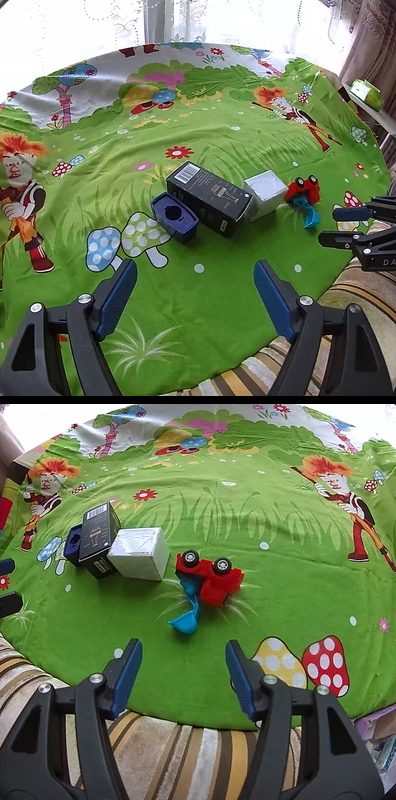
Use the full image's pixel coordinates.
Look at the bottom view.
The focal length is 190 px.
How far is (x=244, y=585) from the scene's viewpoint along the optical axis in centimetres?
16.8

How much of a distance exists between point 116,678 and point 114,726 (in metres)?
0.07

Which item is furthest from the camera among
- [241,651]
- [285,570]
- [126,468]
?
[126,468]

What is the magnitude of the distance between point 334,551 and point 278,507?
0.297ft

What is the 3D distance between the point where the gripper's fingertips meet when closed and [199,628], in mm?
29

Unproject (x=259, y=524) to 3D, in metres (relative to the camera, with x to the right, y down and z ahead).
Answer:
(0.071, -0.087, 0.194)

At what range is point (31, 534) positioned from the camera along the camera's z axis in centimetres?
23.0

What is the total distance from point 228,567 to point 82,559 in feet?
0.45

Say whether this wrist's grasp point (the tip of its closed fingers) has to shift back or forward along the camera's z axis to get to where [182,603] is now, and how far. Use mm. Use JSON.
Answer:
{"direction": "forward", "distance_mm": 36}

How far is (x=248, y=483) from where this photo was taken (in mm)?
231

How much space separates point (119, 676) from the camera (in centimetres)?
7.9

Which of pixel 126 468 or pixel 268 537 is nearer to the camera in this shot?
pixel 268 537

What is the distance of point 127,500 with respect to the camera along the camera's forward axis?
242mm

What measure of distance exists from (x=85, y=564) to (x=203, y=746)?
18.9 cm

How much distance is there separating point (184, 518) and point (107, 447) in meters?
0.36

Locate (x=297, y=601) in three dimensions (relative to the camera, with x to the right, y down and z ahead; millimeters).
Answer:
(92, 1, 156)

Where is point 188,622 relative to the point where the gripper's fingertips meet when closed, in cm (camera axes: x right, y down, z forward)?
(0.1, -1.5, 1.2)

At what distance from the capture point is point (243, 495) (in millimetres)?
218

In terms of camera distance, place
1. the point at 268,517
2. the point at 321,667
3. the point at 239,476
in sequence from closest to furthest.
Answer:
the point at 321,667 → the point at 268,517 → the point at 239,476

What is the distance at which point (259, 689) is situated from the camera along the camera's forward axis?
7.5cm

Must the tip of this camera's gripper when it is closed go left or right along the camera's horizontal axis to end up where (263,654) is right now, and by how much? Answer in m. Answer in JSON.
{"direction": "right", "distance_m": 0.062}

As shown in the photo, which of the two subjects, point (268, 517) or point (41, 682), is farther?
point (268, 517)

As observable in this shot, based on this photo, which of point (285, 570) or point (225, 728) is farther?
point (285, 570)

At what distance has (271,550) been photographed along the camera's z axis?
7.04 inches

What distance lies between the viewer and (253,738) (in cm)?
10.9

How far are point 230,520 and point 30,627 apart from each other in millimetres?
287

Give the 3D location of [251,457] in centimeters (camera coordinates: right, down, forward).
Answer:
(10.7, -26.5, 26.3)
